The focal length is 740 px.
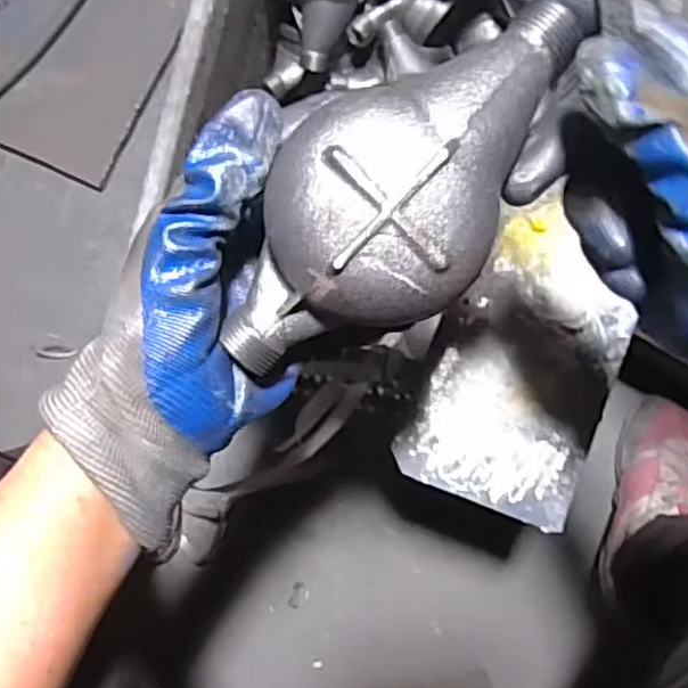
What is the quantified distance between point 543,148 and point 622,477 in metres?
0.55

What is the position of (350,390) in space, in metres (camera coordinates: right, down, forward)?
(0.003, 0.029, 0.464)

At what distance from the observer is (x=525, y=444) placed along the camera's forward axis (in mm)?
485

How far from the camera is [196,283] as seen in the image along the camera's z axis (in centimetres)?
25.1

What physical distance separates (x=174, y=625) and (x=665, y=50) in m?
0.65

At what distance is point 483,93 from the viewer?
24.4 centimetres

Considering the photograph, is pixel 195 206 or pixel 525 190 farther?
pixel 525 190

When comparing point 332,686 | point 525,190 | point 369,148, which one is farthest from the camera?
point 332,686

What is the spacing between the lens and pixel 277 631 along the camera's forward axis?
0.73 m

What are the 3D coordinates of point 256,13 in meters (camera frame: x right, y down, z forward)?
(-0.076, -0.282, 0.633)

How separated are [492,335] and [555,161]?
0.23m

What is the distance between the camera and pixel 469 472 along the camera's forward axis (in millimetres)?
481

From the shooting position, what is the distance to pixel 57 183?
762mm

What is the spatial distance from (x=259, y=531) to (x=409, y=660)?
0.19m

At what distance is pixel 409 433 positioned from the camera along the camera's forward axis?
48.0cm

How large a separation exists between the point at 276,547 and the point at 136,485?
50.3cm

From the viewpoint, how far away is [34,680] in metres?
0.26

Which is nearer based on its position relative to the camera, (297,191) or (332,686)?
(297,191)

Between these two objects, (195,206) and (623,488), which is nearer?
(195,206)

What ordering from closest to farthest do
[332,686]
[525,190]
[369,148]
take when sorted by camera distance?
1. [369,148]
2. [525,190]
3. [332,686]

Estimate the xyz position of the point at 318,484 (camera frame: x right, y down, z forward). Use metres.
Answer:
(-0.028, 0.144, 0.746)

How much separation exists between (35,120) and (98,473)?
629mm

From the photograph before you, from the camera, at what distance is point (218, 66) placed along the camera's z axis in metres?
0.54
